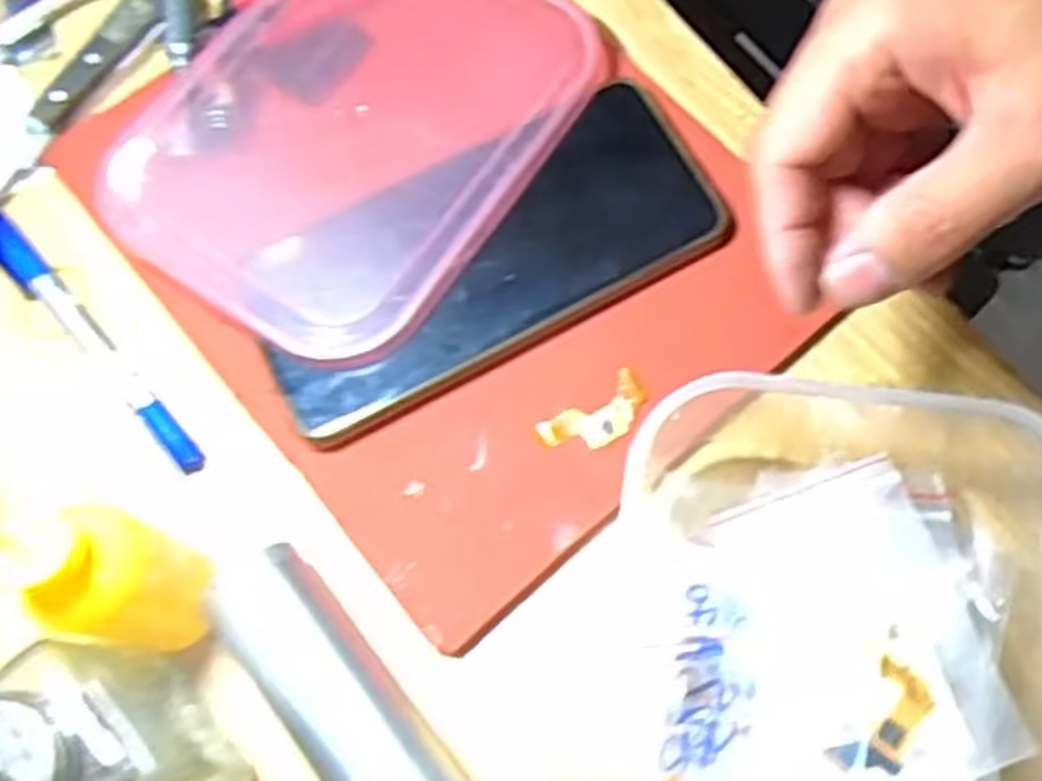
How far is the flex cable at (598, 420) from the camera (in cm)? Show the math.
Edge pixels: (546, 445), (640, 383)
Physical span ~ 3.9 cm
Span in pixels = sqrt((640 - 546)**2 + (445 - 383)**2) = 113 px
Focal length ~ 1050 px
Depth = focal length * physical span / span in pixels = 1050 * 3.9 / 113 = 36.2 cm
